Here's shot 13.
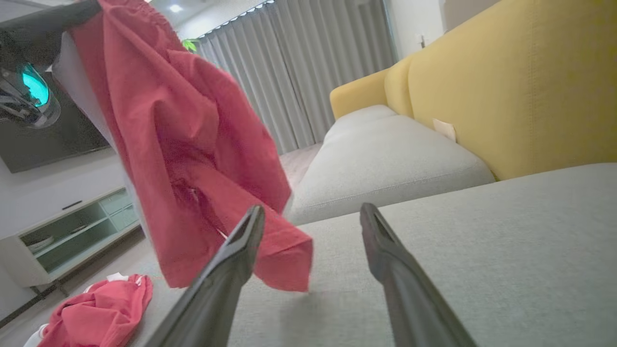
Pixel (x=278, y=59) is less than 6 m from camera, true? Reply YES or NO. YES.
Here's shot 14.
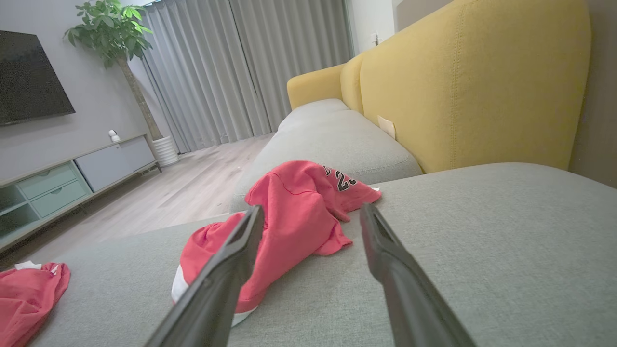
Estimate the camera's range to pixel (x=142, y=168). 2.64 m.
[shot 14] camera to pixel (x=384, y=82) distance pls 0.93 m.
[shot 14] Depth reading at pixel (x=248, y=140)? 3.67 m.
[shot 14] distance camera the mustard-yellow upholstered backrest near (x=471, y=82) 0.47 m.
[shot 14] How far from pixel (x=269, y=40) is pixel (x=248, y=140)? 1.44 m.
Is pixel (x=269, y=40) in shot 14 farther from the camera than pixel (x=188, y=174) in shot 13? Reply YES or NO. YES.
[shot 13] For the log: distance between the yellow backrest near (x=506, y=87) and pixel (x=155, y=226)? 0.65 m.
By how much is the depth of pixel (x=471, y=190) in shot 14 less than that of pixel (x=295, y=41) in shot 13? 3.05 m.
